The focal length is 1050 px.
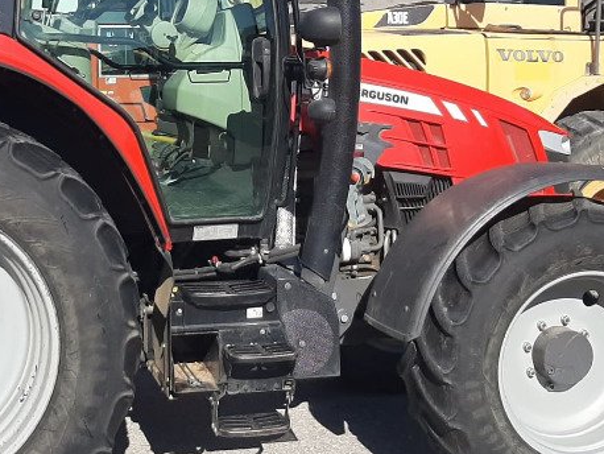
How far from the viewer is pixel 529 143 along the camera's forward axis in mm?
4384

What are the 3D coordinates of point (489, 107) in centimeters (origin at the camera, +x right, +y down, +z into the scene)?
(74, -48, 431)

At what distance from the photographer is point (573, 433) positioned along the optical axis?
3850 mm

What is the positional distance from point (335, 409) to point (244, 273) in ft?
4.16

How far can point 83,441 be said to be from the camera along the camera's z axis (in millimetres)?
3094

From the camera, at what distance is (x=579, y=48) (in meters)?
7.49

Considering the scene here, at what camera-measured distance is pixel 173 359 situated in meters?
3.45

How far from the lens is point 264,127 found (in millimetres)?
3642

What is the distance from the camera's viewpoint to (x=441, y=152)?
4.24m

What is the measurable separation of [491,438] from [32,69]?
1.87 meters

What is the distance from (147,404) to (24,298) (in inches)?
65.0

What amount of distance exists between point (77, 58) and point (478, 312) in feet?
5.03

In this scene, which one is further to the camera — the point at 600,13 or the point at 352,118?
the point at 600,13

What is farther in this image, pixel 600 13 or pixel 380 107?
pixel 600 13

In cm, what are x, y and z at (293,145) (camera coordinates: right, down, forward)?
(-3, -29, 375)

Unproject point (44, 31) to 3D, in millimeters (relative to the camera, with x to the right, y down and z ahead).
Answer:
(-828, -630, 3282)

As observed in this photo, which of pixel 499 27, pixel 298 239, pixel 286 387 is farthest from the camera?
pixel 499 27

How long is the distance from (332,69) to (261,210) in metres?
0.54

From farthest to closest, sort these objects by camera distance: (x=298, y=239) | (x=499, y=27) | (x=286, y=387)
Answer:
(x=499, y=27) > (x=298, y=239) > (x=286, y=387)

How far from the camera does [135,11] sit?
11.3ft

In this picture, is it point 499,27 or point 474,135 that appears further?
point 499,27

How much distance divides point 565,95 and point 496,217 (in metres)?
3.83

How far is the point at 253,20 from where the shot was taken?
358 cm
